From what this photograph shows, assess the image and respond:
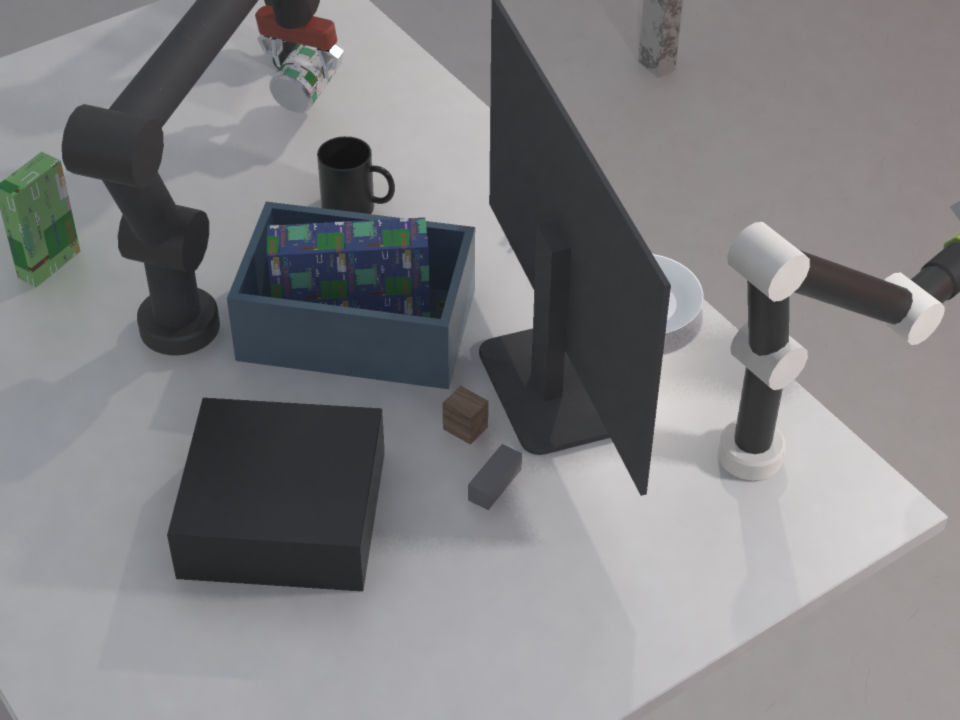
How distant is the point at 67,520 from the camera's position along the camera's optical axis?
86.05 inches

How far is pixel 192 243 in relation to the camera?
2.278 metres

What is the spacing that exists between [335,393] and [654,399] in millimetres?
540

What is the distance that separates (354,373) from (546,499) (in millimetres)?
335

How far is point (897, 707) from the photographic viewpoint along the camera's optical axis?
2.972 metres

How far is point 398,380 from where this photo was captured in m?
2.352

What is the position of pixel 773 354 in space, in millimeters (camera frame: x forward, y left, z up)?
(2083, -354, 7)

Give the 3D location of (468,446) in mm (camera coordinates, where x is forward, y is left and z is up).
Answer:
(2275, 15, -114)

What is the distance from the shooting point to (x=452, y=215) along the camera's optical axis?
259.5cm

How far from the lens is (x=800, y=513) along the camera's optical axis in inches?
86.59

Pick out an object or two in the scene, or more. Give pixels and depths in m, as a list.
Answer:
- monitor (569, 276): 2.170 m
- block (465, 415): 2.244 m

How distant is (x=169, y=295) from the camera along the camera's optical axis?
2.334m

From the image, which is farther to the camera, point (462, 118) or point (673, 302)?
point (462, 118)

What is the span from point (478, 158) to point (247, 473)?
30.61 inches

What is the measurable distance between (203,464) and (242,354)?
273mm

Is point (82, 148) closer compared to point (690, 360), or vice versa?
point (82, 148)

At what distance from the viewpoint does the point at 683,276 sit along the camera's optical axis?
8.135 feet

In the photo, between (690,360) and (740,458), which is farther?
(690,360)
